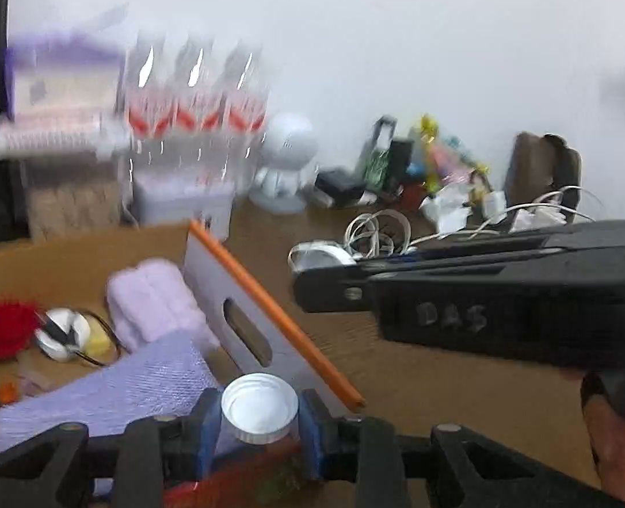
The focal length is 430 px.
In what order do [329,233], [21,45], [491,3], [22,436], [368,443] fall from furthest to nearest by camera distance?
1. [491,3]
2. [329,233]
3. [21,45]
4. [22,436]
5. [368,443]

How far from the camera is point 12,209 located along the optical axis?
1.127ft

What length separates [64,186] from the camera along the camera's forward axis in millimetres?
357

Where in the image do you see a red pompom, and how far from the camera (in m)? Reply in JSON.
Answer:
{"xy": [8, 330], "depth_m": 0.243}

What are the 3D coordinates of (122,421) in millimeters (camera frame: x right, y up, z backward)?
(-105, -92, -209)

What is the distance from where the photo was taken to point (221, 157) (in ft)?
1.74

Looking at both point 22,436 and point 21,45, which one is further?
point 21,45

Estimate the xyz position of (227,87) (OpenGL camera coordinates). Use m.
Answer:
(-0.100, 0.208, -0.499)

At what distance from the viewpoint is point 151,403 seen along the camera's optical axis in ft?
0.73

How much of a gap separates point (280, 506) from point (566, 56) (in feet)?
4.14

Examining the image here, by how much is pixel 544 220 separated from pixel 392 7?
1.369 feet

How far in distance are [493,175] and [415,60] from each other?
1.441ft

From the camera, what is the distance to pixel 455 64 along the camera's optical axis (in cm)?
74.1

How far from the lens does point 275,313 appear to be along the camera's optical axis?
0.27 meters

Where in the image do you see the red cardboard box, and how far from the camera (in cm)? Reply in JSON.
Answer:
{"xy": [276, 324], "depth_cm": 26.6}

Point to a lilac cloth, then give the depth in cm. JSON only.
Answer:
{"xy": [149, 301], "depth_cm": 28.9}

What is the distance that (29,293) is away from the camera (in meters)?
0.28

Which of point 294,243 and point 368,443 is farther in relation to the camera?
point 294,243

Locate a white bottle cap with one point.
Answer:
(260, 415)

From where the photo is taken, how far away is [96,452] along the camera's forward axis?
80mm
